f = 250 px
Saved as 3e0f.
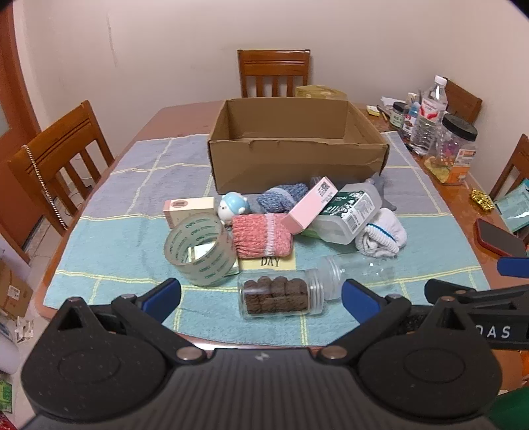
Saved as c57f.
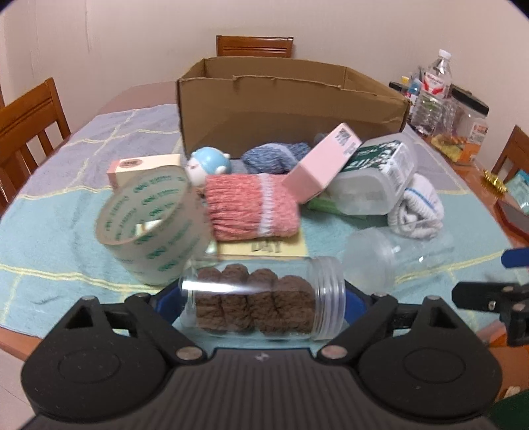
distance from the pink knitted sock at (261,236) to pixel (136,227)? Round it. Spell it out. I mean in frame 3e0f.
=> twenty-two centimetres
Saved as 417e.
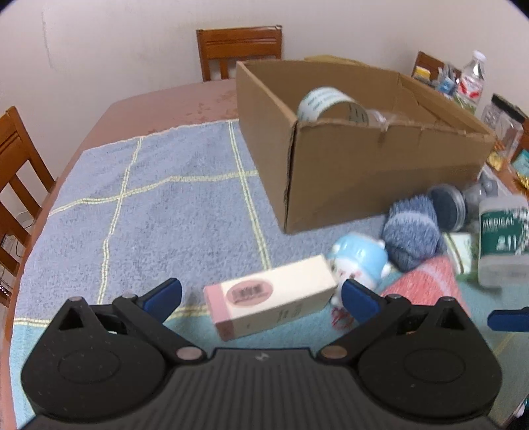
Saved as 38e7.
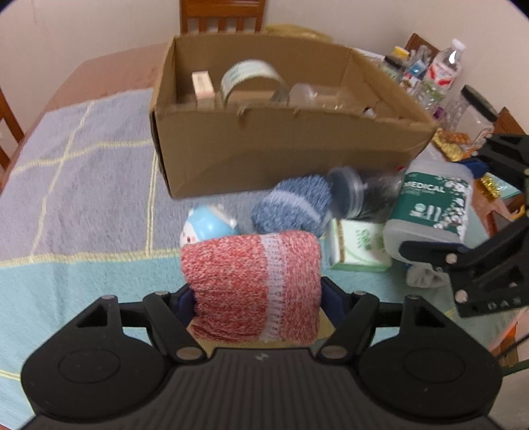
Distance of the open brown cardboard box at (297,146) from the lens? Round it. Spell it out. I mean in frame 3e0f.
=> thirty-six centimetres
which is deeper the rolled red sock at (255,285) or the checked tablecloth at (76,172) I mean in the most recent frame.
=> the checked tablecloth
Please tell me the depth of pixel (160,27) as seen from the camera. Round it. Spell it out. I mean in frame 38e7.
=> eighty-one centimetres
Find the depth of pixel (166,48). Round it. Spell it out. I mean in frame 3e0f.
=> one hundred eight centimetres
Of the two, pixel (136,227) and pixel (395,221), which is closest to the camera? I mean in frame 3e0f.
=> pixel (395,221)
